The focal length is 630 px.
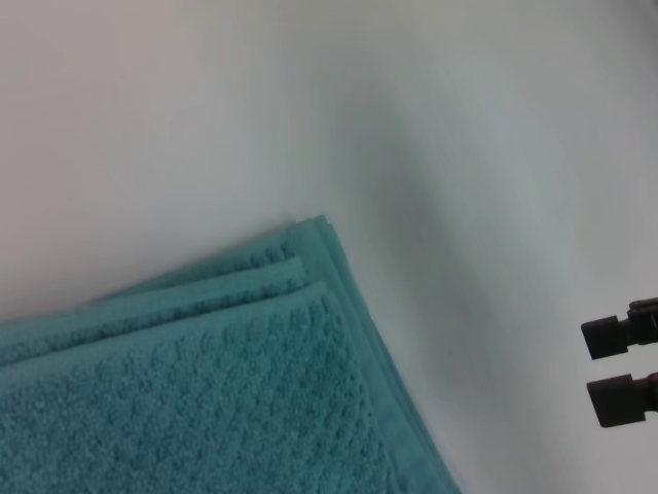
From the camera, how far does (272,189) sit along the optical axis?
0.236 meters

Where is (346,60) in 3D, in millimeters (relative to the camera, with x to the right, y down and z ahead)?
(8, -80, 259)

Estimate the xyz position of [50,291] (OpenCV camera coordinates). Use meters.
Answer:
(-0.088, 0.012, 0.200)

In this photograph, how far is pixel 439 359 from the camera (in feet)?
0.830

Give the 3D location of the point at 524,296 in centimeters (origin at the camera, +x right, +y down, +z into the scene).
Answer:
(8.5, 1.8, 27.5)

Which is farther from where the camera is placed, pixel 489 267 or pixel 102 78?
pixel 489 267

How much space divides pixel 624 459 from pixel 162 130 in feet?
0.788

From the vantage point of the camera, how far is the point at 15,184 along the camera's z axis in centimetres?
20.1

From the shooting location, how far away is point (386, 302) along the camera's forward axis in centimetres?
24.8

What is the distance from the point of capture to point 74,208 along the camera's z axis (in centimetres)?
20.7

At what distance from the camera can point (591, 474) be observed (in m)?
0.273

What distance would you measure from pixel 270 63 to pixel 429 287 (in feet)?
0.357

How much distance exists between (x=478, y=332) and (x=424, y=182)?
6.7 cm

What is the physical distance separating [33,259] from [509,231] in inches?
7.45

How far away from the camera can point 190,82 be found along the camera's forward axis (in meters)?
0.230

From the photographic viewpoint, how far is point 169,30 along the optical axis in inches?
9.05

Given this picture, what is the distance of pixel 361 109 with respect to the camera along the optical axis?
0.258m

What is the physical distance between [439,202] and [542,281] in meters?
0.061

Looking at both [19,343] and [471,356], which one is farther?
[471,356]

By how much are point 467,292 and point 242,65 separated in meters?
0.128
